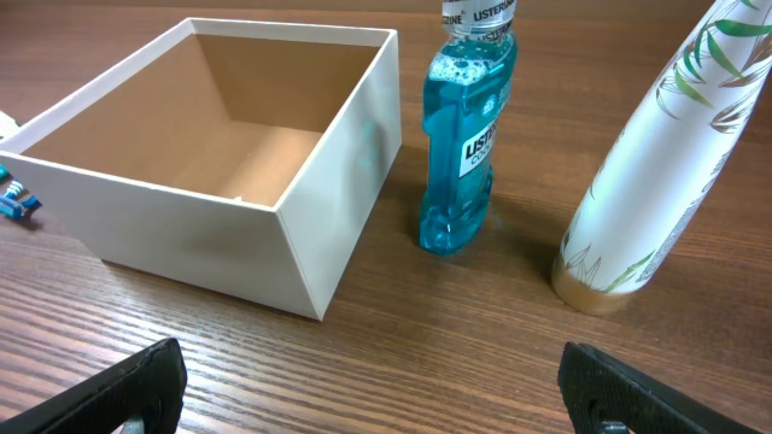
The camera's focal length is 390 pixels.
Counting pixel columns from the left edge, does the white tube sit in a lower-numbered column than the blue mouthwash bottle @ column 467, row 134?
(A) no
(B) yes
(A) no

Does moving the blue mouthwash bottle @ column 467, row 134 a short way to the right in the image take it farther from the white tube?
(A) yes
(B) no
(B) no

